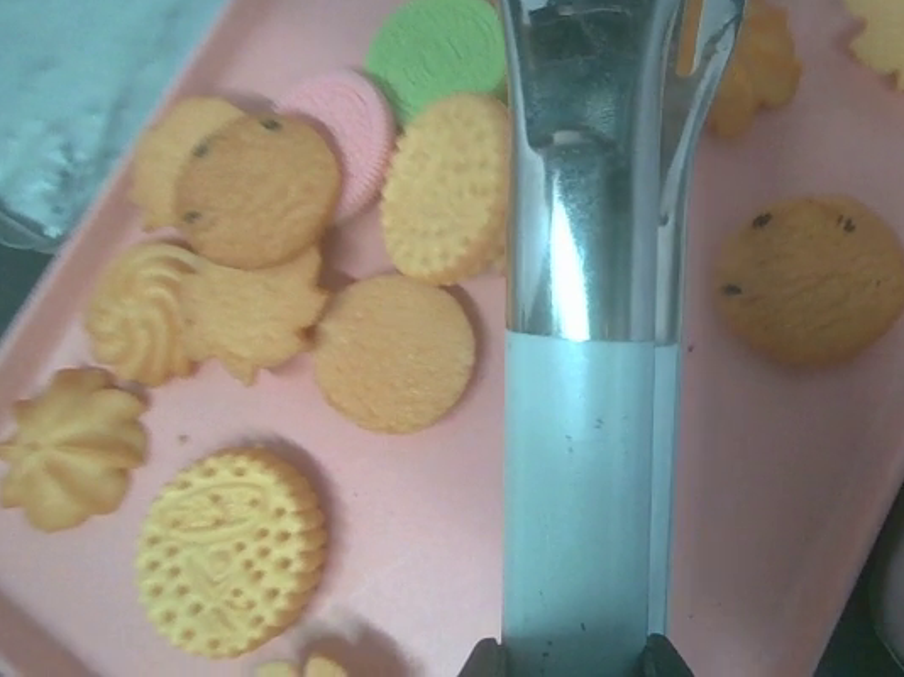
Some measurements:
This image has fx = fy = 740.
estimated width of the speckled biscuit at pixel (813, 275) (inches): 1.7
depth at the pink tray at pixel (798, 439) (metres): 0.166
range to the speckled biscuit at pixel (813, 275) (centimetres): 16.9
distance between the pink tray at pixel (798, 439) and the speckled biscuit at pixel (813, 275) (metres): 0.038
